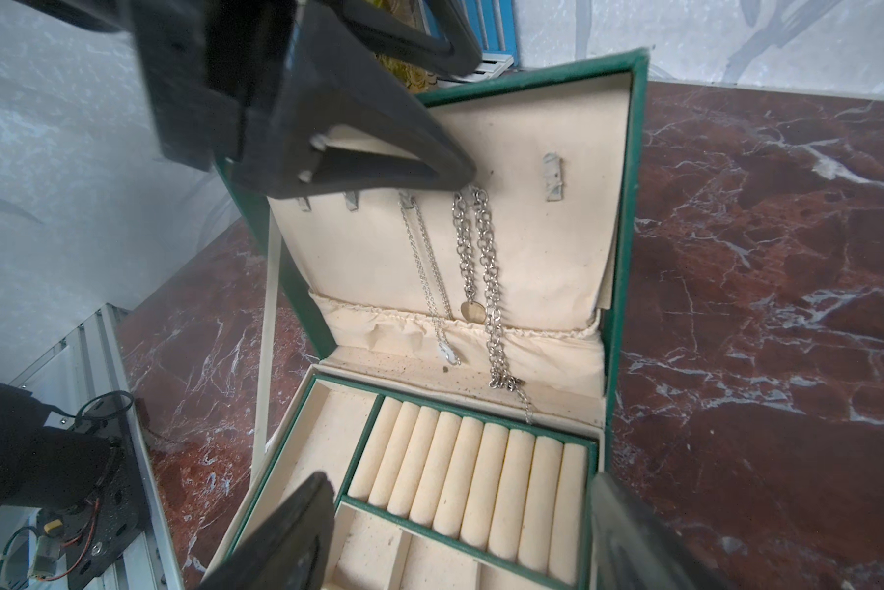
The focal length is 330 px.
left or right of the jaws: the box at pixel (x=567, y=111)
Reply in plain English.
To center on the box at pixel (x=567, y=111), the arm must translate right.
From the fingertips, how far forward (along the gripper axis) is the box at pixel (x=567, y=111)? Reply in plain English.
Along the tool axis, the box at pixel (x=567, y=111) sits beyond the tool tip by 8.5 cm.
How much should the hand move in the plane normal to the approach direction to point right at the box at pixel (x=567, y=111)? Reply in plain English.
The alignment correction needed for the box at pixel (x=567, y=111) in the end effector's frame is 4.1 cm right and 9.1 cm up.
